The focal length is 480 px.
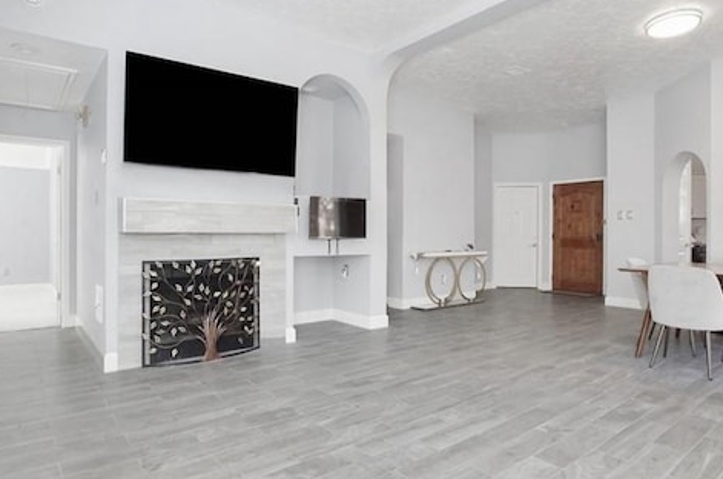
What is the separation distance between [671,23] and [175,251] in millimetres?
4581

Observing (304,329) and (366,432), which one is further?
(304,329)

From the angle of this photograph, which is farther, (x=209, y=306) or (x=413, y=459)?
(x=209, y=306)

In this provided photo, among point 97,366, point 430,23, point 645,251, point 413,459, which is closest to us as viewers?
point 413,459

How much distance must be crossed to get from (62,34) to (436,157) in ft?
16.2

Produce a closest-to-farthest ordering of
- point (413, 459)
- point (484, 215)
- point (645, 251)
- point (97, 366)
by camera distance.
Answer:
point (413, 459)
point (97, 366)
point (645, 251)
point (484, 215)

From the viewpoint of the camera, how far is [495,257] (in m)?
8.94

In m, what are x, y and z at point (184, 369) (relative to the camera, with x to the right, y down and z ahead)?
(-1.35, 0.99, 3.61)

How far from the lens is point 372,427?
8.43 ft

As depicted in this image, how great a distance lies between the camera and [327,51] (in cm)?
469

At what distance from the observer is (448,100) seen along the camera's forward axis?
6.94m

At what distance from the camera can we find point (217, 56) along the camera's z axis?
13.0ft

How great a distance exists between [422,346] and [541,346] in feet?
3.48

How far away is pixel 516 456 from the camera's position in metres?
2.28

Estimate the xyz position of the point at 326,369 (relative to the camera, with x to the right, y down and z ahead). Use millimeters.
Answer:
(-272, 979, 3641)

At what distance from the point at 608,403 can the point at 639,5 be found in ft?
10.7

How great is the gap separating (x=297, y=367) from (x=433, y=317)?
2.66m

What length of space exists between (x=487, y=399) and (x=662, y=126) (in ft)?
17.1

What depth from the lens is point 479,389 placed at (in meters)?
3.22

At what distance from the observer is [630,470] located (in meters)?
2.17

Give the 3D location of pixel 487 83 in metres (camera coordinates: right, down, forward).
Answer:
(1.57, -1.96, 6.18)

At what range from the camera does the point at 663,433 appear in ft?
8.47

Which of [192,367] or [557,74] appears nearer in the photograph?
[192,367]
